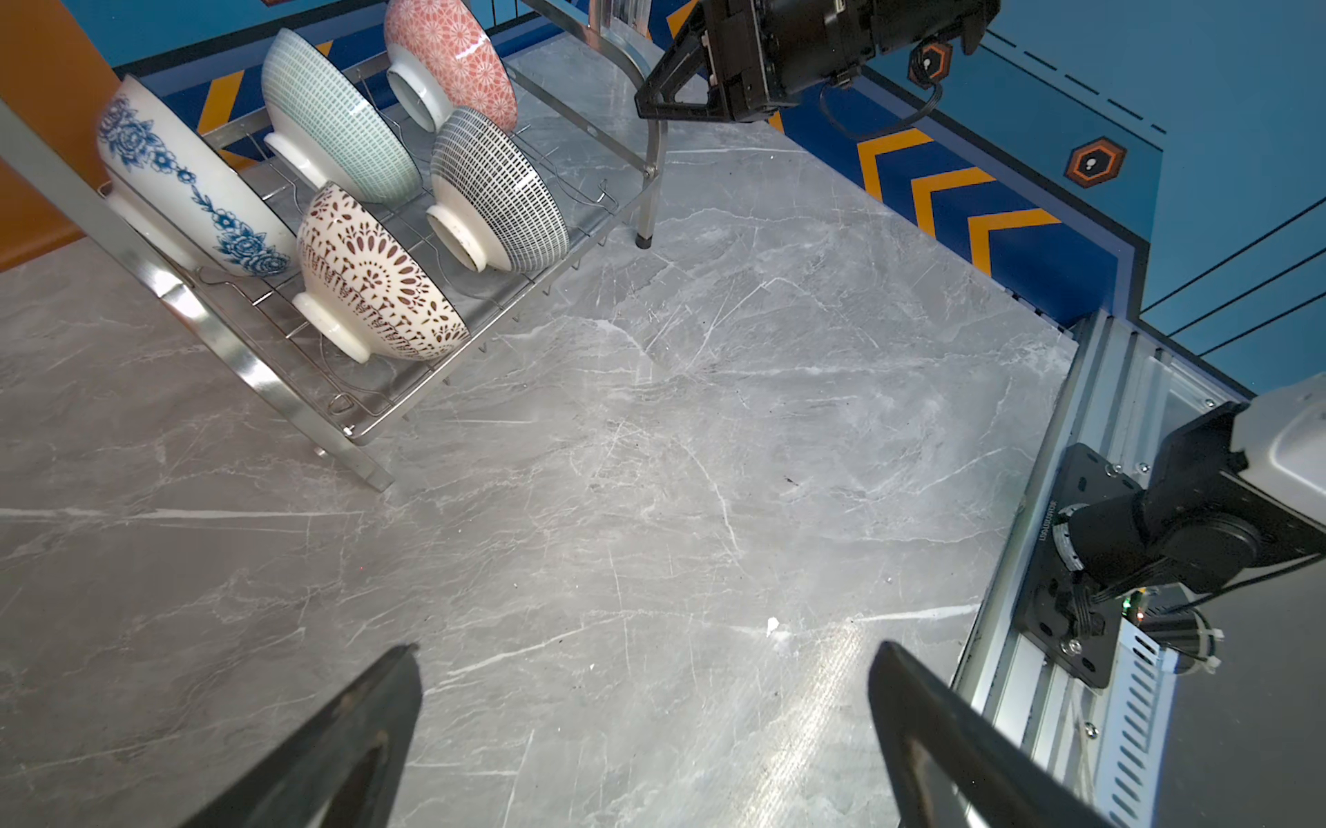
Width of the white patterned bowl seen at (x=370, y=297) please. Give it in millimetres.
About 65 mm.
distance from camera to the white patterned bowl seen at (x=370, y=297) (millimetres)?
About 255 mm.
